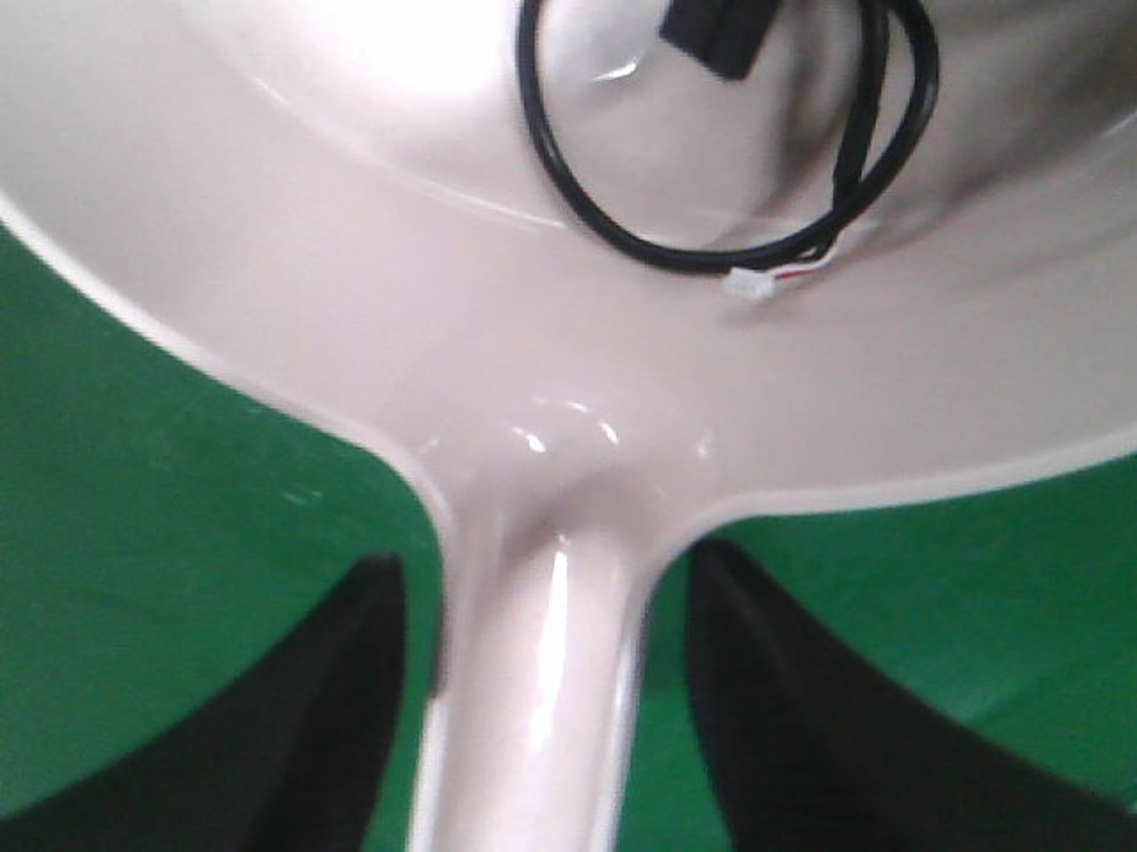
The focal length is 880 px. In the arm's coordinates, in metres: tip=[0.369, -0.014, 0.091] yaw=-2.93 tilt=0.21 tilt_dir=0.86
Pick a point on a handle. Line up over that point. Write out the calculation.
Handle: pixel (535, 694)
Going straight down, the gripper lands at: (544, 607)
Error right in the image ≈ 0.000 m
Error up in the image ≈ -0.009 m
Image right, in the arm's axes = (cos(yaw), sin(yaw)) = (cos(-2.93), sin(-2.93)) = (-0.978, -0.210)
Image up, in the arm's axes = (-sin(yaw), cos(yaw)) = (0.210, -0.978)
Move = error right × image right + error up × image up = 0.000 × (-0.978, -0.210) + (-0.009) × (0.210, -0.978) = (-0.002, 0.009) m
Goal = tip + move = (0.369, -0.014) + (-0.002, 0.009) = (0.367, -0.005) m
Length of the move = √((-0.002)² + 0.009²) = 0.009 m
Lined up already (within 0.02 m)? 0.009 < 0.02, so yes
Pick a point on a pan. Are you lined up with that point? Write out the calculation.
Pan: pixel (357, 267)
Going straight down, the gripper lands at: (544, 607)
Error right in the image ≈ -0.034 m
Error up in the image ≈ 0.035 m
Image right, in the arm's axes = (cos(yaw), sin(yaw)) = (cos(-2.93), sin(-2.93)) = (-0.978, -0.210)
Image up, in the arm's axes = (-sin(yaw), cos(yaw)) = (0.210, -0.978)
Move = error right × image right + error up × image up = -0.034 × (-0.978, -0.210) + 0.035 × (0.210, -0.978) = (0.041, -0.027) m
Goal = tip + move = (0.369, -0.014) + (0.041, -0.027) = (0.410, -0.041) m
Length of the move = √(0.041² + (-0.027)²) = 0.049 m
Lined up (within 0.02 m)? 0.049 ≥ 0.02, so no
